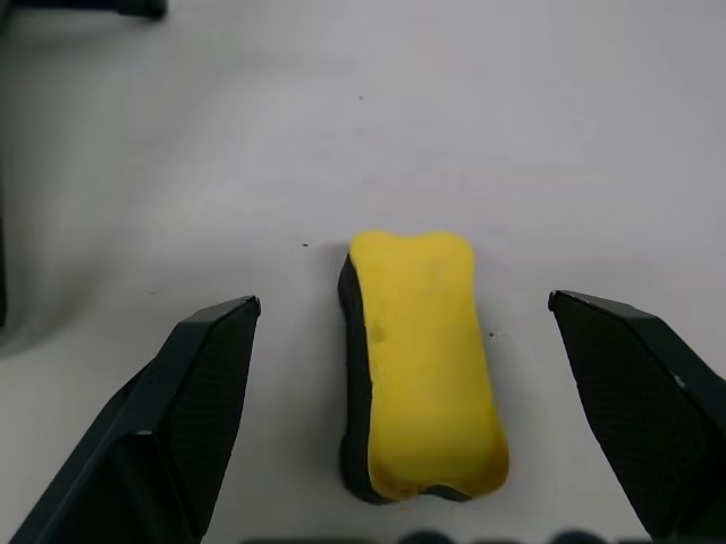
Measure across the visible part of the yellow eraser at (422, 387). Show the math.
Real size ≈ 6.6 cm
Opposite edges: (421, 235), (424, 493)
Size in the image = √((424 - 421)² + (493 - 235)²) = 258 px
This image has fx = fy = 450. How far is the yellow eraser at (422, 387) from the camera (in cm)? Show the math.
Distance = focal length × real size / size in the image = 450 × 6.6 / 258 = 11.5 cm
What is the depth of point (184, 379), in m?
0.065
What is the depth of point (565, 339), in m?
0.096
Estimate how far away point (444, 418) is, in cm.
9.9
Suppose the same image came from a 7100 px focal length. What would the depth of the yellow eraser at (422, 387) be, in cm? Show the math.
Distance = focal length × real size / size in the image = 7100 × 6.6 / 258 = 181.6 cm
